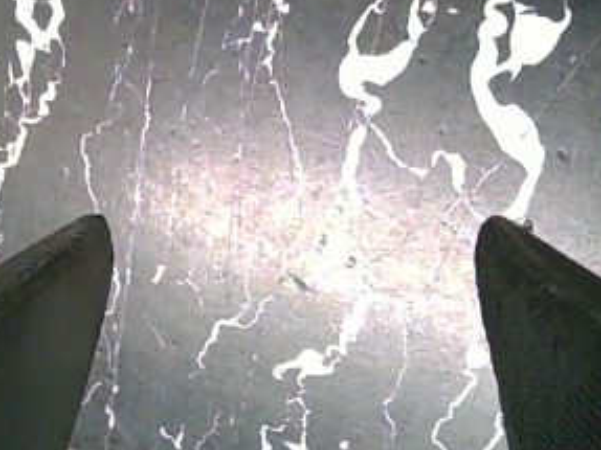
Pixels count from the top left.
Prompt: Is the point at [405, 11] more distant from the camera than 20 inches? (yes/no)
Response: no

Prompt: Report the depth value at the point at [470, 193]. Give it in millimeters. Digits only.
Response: 241

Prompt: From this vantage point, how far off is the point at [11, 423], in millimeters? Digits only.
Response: 101

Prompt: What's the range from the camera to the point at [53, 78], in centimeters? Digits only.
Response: 29.2

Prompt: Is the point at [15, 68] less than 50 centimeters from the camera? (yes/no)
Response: yes

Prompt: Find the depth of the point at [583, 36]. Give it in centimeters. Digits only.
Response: 21.5

